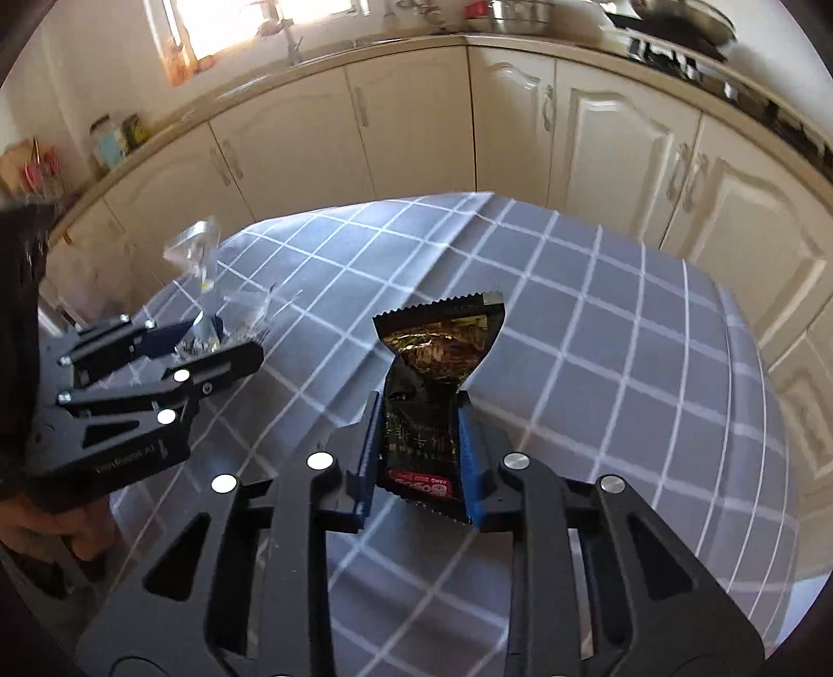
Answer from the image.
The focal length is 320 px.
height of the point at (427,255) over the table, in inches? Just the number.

0.0

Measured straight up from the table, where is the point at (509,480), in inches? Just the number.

1.6

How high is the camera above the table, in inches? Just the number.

5.0

